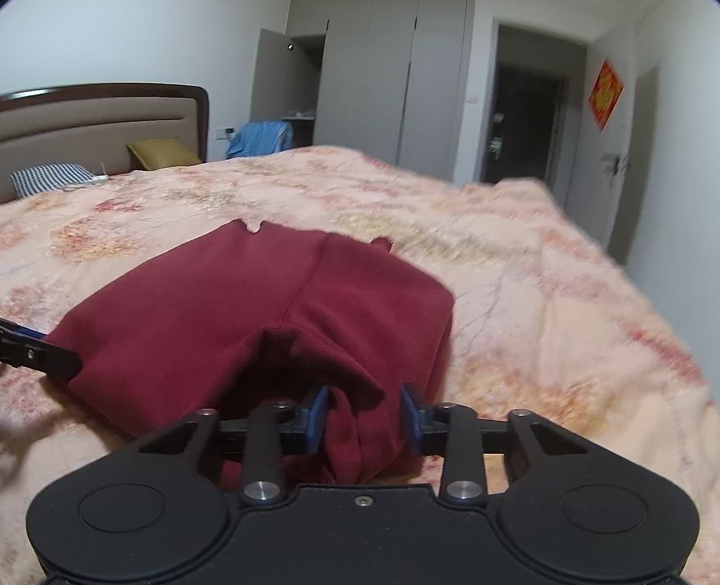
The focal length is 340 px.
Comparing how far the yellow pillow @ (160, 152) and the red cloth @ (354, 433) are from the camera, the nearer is the red cloth.
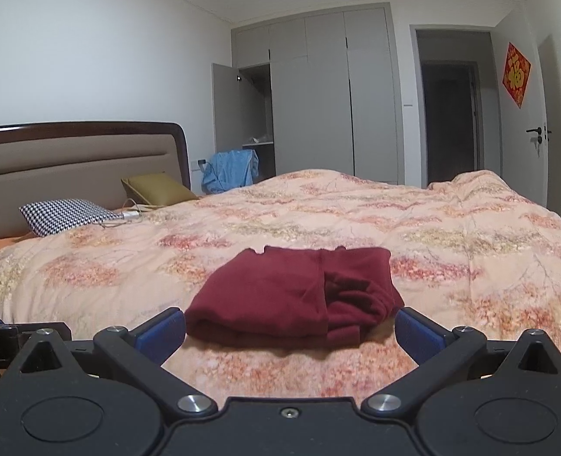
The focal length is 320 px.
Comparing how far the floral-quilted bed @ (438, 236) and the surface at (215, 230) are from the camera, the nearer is the floral-quilted bed @ (438, 236).
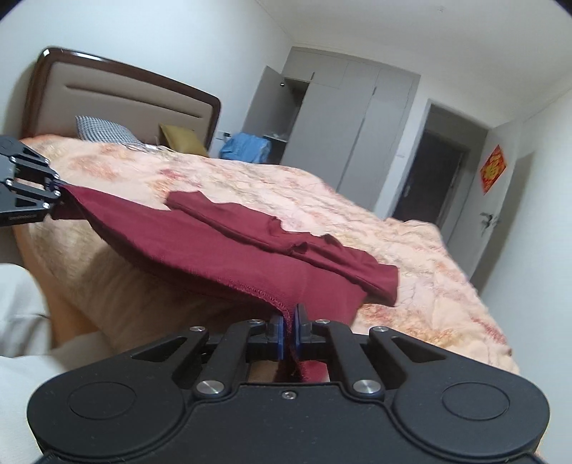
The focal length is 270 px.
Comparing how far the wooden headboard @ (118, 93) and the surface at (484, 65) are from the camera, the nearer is the wooden headboard @ (118, 93).
